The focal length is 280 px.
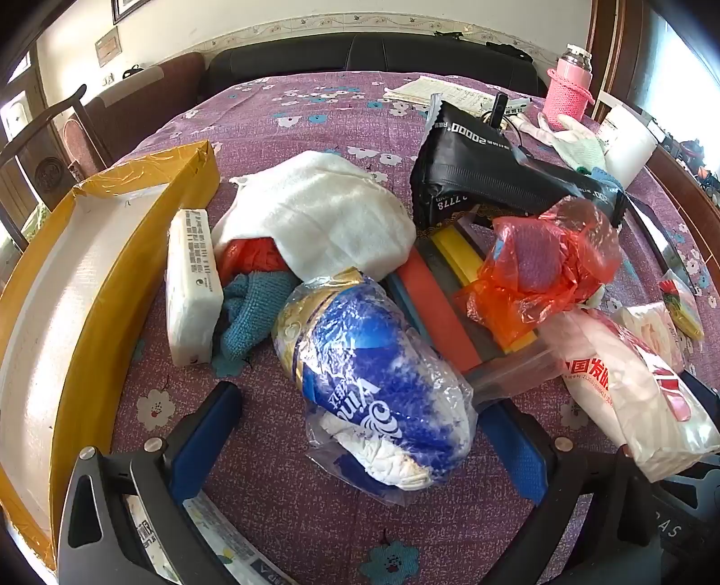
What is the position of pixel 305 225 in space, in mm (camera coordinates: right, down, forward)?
(-21, -26, 105)

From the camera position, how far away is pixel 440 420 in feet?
0.22

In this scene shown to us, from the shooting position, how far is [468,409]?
7.1 centimetres

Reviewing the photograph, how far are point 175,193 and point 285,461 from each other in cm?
16.6

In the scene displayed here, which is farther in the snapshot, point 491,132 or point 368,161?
point 368,161

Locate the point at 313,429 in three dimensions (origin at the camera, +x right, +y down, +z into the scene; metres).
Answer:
(-0.019, 0.055, 0.100)

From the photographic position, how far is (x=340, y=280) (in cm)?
10.6

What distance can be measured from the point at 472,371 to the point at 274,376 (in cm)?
8.3

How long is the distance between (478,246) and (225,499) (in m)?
0.17

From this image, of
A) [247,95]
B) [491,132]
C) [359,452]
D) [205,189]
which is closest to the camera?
[359,452]

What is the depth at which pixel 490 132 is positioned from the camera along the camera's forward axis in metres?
0.11

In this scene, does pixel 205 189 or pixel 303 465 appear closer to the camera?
pixel 303 465

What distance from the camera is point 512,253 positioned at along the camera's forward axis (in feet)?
0.28

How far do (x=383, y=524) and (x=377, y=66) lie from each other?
4.965 ft

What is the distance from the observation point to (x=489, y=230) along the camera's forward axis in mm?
152

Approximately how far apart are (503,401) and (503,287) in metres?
0.04

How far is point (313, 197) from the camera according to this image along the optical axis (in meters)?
0.11

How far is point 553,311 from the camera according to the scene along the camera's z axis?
87mm

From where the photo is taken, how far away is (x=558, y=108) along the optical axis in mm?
314

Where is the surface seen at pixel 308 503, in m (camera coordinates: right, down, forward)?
(-0.020, 0.080, 0.082)

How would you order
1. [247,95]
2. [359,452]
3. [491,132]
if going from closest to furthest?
1. [359,452]
2. [491,132]
3. [247,95]

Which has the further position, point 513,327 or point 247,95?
point 247,95

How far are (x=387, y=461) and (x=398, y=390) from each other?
0.078ft
